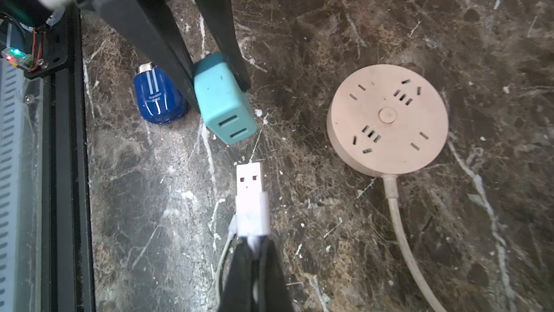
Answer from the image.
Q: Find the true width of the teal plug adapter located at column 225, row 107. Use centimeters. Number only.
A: 2.7
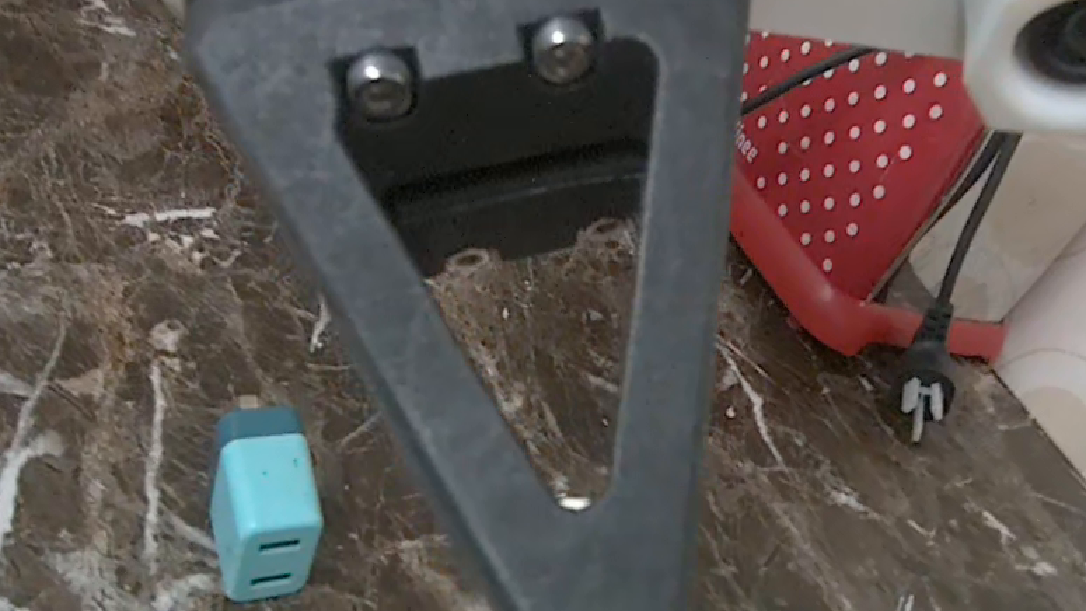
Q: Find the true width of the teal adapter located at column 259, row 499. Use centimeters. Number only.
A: 3.3
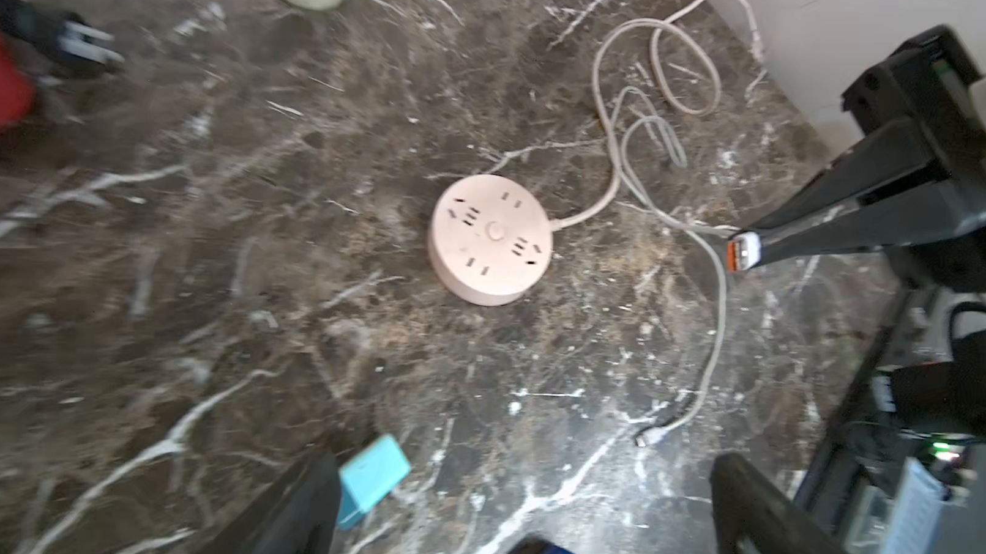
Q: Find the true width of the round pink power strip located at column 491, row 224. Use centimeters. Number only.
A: 9.9
